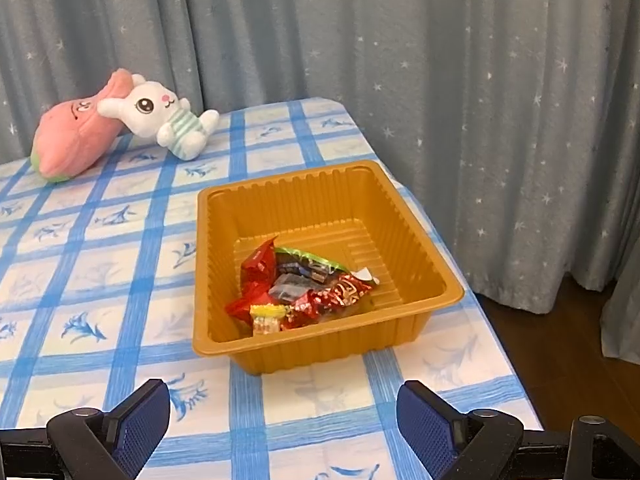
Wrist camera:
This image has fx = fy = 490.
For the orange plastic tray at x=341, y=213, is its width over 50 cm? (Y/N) N
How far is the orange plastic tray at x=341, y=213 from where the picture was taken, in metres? 0.569 m
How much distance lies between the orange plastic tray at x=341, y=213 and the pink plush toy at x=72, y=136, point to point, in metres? 0.471 m
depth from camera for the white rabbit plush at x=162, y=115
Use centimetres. 72.7 cm
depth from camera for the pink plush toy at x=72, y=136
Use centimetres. 73.3 cm
